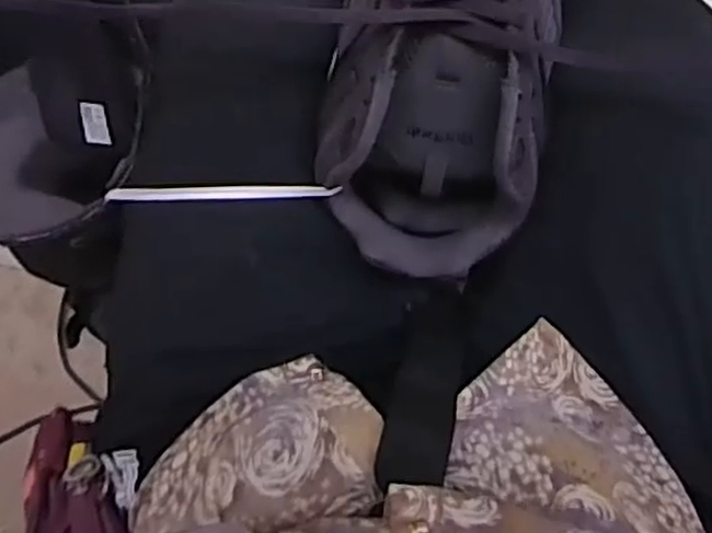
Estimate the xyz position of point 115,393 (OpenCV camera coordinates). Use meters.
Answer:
(-0.125, 0.067, 0.455)

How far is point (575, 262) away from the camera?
1.279ft

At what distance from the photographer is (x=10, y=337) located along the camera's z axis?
905 millimetres

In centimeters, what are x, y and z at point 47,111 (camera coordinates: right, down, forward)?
(-19.3, -10.4, 53.3)

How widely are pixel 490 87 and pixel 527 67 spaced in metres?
0.020

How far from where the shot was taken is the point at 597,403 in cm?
39.1

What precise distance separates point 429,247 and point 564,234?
73 mm

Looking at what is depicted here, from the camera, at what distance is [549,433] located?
36.3 centimetres

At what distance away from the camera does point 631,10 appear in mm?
398

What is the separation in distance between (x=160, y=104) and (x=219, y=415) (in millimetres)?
169

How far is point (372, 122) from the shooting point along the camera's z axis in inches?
13.85

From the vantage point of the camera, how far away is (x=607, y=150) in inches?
14.61

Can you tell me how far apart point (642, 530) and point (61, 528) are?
0.293 metres

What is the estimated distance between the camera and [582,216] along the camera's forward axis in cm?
38.4

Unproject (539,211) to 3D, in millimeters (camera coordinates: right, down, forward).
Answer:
(104, -31, 408)

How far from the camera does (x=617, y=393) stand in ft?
1.267
